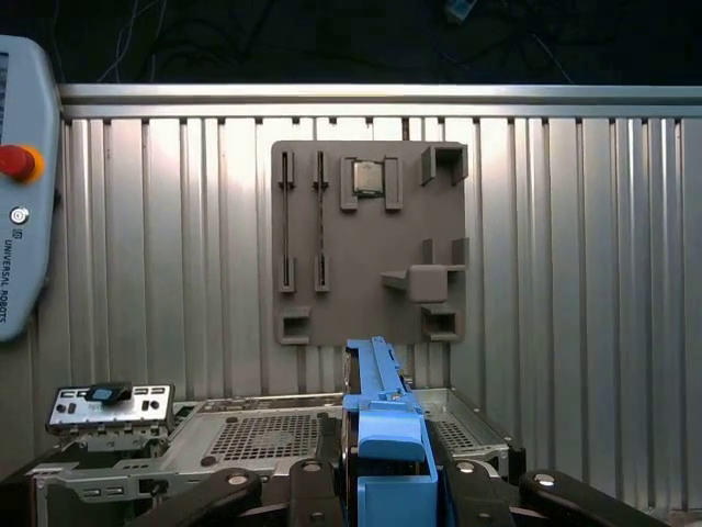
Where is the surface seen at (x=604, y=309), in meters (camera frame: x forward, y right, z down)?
(0.489, 0.288, 0.045)

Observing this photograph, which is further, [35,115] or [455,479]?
[35,115]

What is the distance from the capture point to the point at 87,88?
1.486 feet

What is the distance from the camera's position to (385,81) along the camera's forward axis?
128.4 cm

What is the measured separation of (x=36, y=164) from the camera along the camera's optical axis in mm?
417

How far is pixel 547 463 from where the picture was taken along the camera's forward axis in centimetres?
48.5

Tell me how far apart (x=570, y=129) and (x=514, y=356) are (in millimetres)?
264

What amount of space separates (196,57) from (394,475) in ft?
4.605

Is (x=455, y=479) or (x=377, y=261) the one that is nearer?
(x=455, y=479)

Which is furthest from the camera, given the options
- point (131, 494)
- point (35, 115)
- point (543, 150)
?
point (543, 150)

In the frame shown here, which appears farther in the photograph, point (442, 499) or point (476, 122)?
point (476, 122)

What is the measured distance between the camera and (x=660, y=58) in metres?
1.336

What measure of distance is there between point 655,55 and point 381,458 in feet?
5.580

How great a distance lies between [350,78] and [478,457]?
1.199 m

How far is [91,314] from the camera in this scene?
455mm

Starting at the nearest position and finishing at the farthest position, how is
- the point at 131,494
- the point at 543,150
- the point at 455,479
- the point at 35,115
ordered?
1. the point at 455,479
2. the point at 131,494
3. the point at 35,115
4. the point at 543,150

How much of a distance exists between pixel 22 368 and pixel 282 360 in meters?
0.272

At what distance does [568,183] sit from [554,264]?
0.302 ft

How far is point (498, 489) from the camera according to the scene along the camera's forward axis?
0.107 meters

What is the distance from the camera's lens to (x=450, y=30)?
4.237 ft

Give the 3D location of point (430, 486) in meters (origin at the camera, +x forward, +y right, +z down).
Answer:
(0.104, 0.019, 0.053)

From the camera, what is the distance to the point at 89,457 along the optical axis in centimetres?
32.3

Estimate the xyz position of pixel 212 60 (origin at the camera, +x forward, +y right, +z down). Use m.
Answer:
(1.255, -0.405, -0.607)
